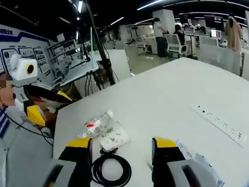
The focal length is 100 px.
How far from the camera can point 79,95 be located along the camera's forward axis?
2094 mm

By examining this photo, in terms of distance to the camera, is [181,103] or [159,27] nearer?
[181,103]

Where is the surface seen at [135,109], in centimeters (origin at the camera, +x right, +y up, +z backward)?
(4.7, -6.6, -42.3)

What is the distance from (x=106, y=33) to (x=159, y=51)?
3020 mm

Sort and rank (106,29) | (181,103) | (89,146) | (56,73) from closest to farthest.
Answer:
1. (89,146)
2. (181,103)
3. (56,73)
4. (106,29)

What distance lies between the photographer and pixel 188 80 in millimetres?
503

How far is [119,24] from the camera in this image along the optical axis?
4.49 metres

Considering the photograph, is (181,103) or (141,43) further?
(141,43)

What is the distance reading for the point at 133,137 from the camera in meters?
0.31

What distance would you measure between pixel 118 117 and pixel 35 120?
31.5 cm

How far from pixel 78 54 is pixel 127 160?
517.4 cm

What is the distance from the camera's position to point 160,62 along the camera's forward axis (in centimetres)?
316.7

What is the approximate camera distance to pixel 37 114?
126 mm

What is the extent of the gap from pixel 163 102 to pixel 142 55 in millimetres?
4298

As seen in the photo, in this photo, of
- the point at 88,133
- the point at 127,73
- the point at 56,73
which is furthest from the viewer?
the point at 56,73

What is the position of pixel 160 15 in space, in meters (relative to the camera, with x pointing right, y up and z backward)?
(2.004, 4.136, -3.948)

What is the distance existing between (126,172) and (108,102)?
357 millimetres

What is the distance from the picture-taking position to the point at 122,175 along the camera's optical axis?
0.20m

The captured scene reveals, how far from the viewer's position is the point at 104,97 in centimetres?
55.4

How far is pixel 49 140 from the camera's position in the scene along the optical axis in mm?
325

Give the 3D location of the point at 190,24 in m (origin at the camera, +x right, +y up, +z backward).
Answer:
(2.105, 2.161, -2.107)

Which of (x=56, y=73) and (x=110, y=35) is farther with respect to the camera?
(x=110, y=35)

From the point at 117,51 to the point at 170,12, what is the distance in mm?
4576
